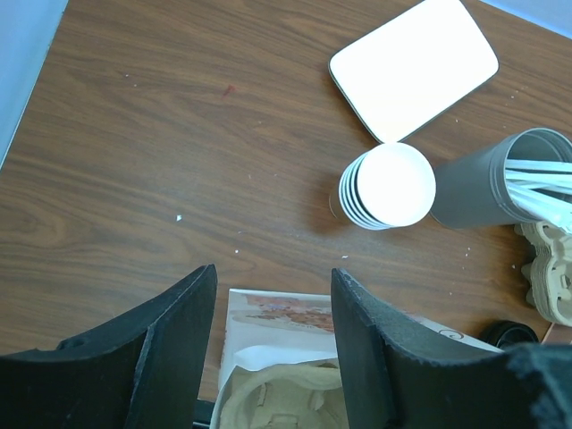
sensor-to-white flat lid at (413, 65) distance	20 inches
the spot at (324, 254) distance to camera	19 inches
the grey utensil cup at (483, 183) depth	16 inches
